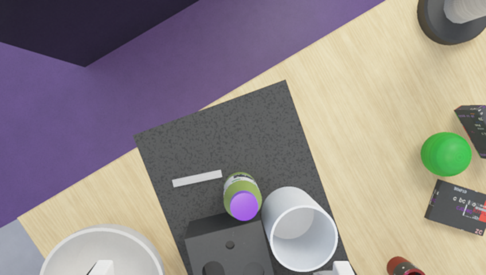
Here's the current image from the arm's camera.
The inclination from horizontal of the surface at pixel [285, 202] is 90 deg.
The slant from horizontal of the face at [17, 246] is 90 deg.
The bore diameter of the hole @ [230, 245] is 1.0 centimeters.
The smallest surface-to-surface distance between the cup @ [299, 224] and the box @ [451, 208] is 15.0 centimeters.
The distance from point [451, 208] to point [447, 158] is 9.2 centimeters.
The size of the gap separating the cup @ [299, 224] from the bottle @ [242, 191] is 1.4 centimeters.
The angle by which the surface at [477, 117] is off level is 90 deg.
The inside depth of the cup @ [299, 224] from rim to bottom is 9.2 centimeters.
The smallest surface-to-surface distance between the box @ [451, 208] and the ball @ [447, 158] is 1.3 centimeters.
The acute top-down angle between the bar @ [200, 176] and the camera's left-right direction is 12 deg.
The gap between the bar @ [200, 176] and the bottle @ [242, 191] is 0.7 centimeters.
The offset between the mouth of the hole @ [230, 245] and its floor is 0.6 centimeters.
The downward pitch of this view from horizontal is 84 deg.
